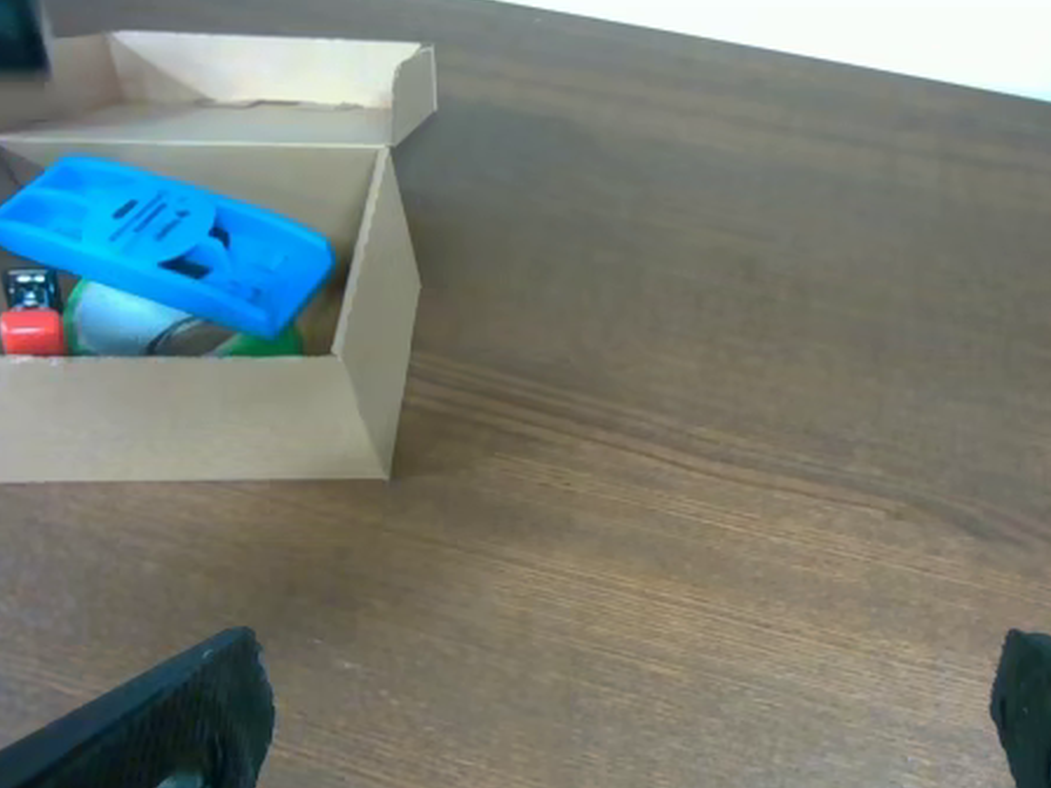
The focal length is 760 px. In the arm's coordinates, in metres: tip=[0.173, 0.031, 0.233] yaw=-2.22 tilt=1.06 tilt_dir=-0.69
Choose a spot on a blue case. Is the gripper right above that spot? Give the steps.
Blue case: at (111, 223)
Going straight down, the gripper lands: below the picture
Error right in the picture: about -0.224 m
Error up in the picture: about 0.226 m
Picture right, in the arm's axes = (cos(yaw), sin(yaw)) = (cos(-2.22), sin(-2.22)) = (-0.605, -0.797)
Picture up, in the arm's axes = (-sin(yaw), cos(yaw)) = (0.797, -0.605)
Move = error right * picture right + error up * picture up = -0.224 * (-0.605, -0.797) + 0.226 * (0.797, -0.605) = (0.316, 0.042) m
New position = tip + move = (0.173, 0.031) + (0.316, 0.042) = (0.489, 0.073) m
Length of the move = sqrt(0.316^2 + 0.042^2) = 0.319 m
Lined up (within 0.02 m)? 0.319 >= 0.02, so no
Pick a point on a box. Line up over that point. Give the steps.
Box: at (48, 411)
Going straight down, the gripper lands: below the picture
Error right in the picture: about -0.240 m
Error up in the picture: about 0.152 m
Picture right, in the arm's axes = (cos(yaw), sin(yaw)) = (cos(-2.22), sin(-2.22)) = (-0.605, -0.797)
Picture up, in the arm's axes = (-sin(yaw), cos(yaw)) = (0.797, -0.605)
Move = error right * picture right + error up * picture up = -0.240 * (-0.605, -0.797) + 0.152 * (0.797, -0.605) = (0.266, 0.099) m
New position = tip + move = (0.173, 0.031) + (0.266, 0.099) = (0.439, 0.130) m
Length of the move = sqrt(0.266^2 + 0.099^2) = 0.284 m
Already lined up (within 0.02 m)? 0.284 >= 0.02, so no
